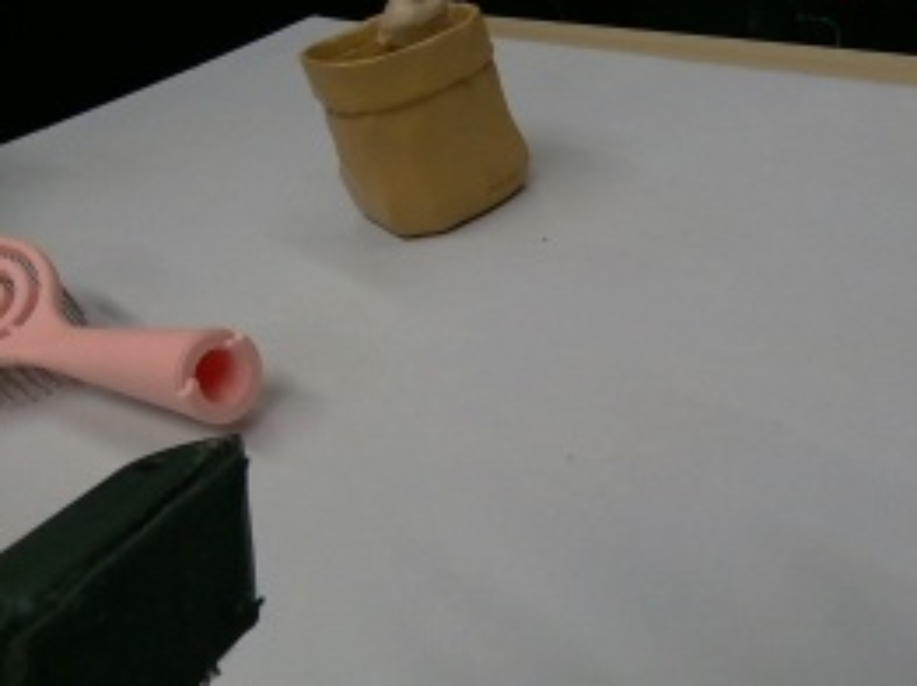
The true width of the small tan holder at 428,145 is 7 cm.
From the viewpoint of this photo, the small tan holder at 428,145 is 31 cm away.
